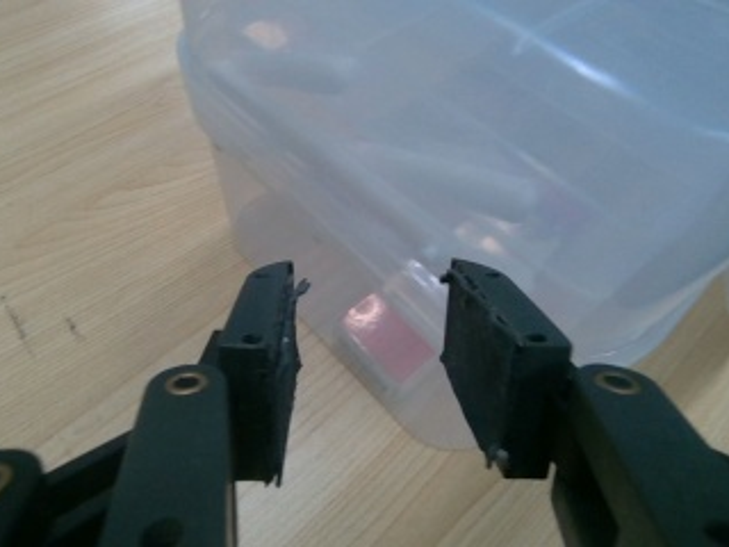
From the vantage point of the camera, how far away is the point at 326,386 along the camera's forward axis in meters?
0.229

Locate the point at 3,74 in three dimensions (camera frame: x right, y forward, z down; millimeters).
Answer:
(-246, 312, -136)

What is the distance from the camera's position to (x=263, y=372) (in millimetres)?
75

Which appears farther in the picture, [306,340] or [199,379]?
[306,340]

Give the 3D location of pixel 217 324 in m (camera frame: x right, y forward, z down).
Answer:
(-0.073, 0.239, 0.025)

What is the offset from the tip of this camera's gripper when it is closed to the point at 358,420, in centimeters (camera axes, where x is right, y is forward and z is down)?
(-0.3, 10.7, 5.9)

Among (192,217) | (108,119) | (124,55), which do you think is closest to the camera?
(192,217)

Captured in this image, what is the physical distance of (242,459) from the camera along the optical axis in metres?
0.078

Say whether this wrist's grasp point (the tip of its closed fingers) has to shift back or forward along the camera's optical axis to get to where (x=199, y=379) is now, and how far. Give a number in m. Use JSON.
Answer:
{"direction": "back", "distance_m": 0.043}

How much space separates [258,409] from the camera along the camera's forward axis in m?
0.076

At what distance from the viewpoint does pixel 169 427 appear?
0.060 m

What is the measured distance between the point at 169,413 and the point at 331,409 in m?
0.166

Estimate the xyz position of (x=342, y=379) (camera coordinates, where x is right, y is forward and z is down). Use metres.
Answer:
(-0.011, 0.231, 0.050)

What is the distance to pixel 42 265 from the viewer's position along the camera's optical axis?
241mm

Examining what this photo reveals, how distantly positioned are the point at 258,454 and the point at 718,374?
257mm

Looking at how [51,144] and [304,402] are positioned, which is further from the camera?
[51,144]

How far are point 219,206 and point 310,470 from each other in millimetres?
152

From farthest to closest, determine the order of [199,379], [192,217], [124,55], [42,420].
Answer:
[124,55] → [192,217] → [42,420] → [199,379]

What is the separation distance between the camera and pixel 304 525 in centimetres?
19.7

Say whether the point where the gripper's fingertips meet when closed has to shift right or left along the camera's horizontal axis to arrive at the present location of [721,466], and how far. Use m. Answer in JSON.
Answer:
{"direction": "right", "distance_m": 0.039}

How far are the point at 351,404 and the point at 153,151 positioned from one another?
0.193 meters

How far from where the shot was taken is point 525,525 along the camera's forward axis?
204mm

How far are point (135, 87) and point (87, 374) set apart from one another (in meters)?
0.202

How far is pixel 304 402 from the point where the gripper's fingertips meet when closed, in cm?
12.6

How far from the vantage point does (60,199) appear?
0.264m

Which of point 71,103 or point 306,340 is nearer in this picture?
point 306,340

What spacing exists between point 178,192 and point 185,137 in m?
0.045
